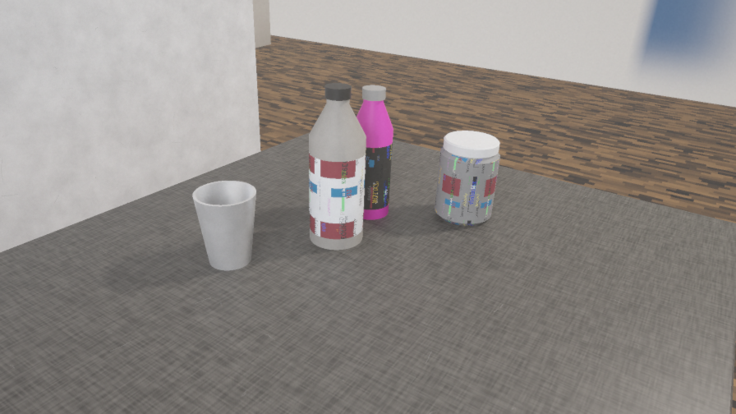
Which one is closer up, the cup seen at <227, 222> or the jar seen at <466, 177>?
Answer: The cup
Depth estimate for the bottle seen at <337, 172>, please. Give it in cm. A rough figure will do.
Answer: About 62cm
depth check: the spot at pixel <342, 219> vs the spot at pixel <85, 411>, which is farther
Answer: The spot at pixel <342, 219>
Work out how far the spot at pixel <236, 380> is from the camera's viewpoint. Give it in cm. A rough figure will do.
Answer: About 46cm
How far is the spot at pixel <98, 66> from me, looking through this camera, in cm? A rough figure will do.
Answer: About 89cm
